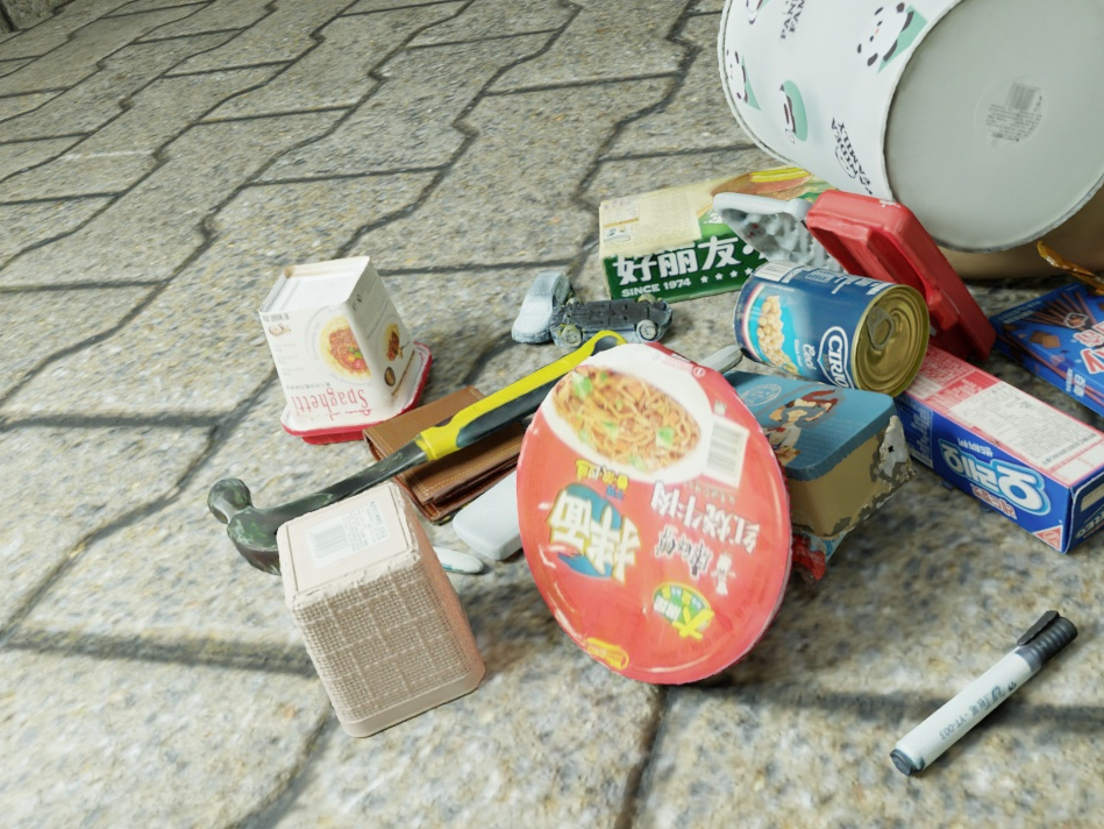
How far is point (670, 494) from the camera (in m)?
0.595
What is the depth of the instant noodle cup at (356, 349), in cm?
87.8
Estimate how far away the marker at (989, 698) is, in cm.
56.0
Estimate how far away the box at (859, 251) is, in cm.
76.7
